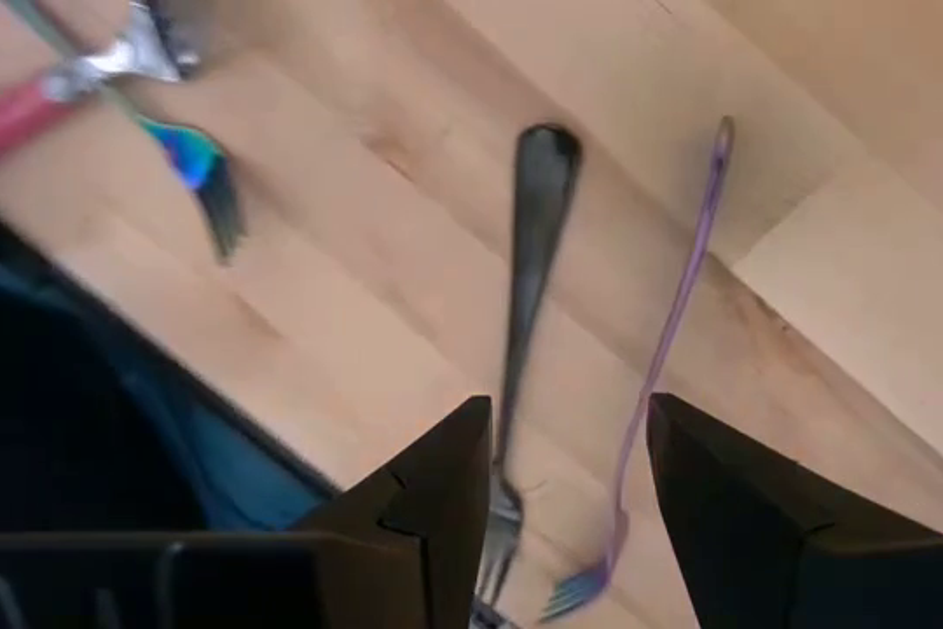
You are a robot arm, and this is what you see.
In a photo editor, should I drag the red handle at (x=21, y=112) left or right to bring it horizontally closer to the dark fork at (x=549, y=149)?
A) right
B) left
A
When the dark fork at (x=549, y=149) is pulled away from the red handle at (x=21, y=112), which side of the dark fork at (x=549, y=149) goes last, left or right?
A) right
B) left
B
